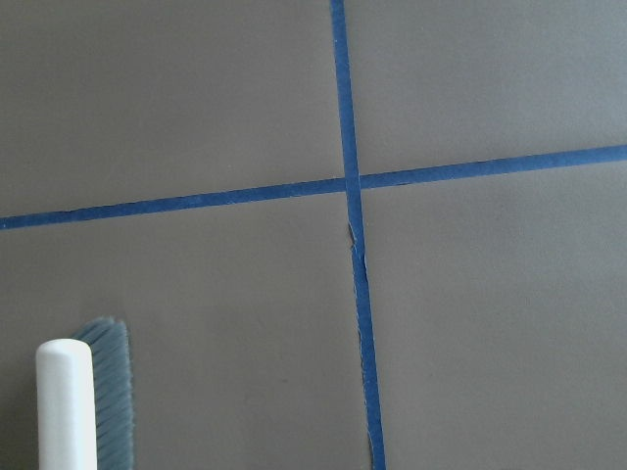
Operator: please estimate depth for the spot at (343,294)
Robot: roughly 32.5 cm
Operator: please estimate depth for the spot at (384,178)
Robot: roughly 32.3 cm
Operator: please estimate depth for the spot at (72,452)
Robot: roughly 29.1 cm
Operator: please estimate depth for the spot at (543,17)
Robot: roughly 31.0 cm
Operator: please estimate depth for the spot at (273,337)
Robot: roughly 33.2 cm
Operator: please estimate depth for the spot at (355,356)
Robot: roughly 32.2 cm
